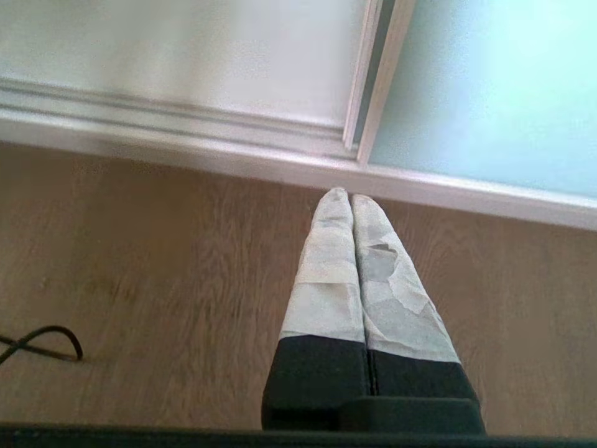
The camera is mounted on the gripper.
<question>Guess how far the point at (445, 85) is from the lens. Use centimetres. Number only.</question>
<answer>49.6</answer>
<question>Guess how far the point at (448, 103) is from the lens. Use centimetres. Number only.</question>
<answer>52.3</answer>
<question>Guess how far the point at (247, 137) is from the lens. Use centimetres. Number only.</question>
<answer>69.8</answer>
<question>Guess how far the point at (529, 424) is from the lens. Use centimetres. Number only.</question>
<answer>58.3</answer>
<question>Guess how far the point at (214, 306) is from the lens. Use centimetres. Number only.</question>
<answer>63.6</answer>
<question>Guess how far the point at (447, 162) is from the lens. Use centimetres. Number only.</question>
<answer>63.0</answer>
